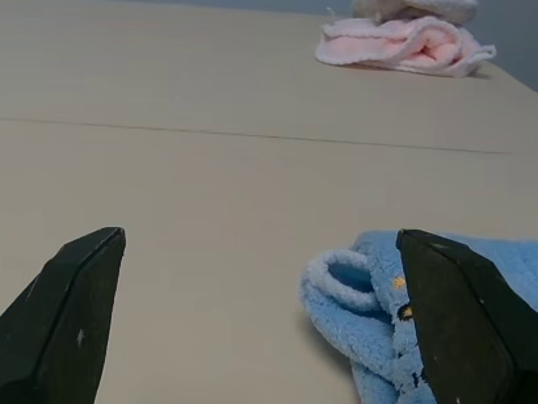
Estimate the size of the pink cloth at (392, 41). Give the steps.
Actual size ~ 21.1 cm
Edge pixels: (323, 35), (495, 52)
Apparent size = sqrt((495 - 323)**2 + (52 - 35)**2) = 173 px
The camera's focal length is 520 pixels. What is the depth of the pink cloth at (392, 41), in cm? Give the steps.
Distance = focal length * actual size / apparent size = 520 * 21.1 / 173 = 63.4 cm
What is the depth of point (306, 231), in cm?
31.1
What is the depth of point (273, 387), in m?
0.209
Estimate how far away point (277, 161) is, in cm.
39.2
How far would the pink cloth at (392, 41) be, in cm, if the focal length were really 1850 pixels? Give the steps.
Distance = focal length * actual size / apparent size = 1850 * 21.1 / 173 = 225.6 cm
